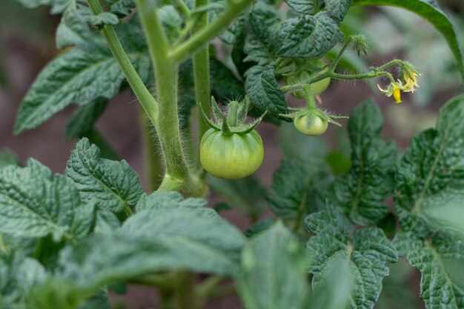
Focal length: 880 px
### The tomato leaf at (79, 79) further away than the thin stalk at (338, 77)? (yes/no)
Yes.

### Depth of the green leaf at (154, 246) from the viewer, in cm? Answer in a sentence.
The green leaf at (154, 246) appears at a camera distance of 38.4 cm.

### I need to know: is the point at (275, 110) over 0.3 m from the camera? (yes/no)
Yes.

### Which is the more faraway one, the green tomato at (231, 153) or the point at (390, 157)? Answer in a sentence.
Given the green tomato at (231, 153) and the point at (390, 157), the farther one from the lens is the point at (390, 157).

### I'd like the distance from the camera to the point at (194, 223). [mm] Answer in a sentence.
The camera is separated from the point at (194, 223) by 403 mm.

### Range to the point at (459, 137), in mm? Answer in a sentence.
From where the picture was taken, the point at (459, 137) is about 558 mm away.

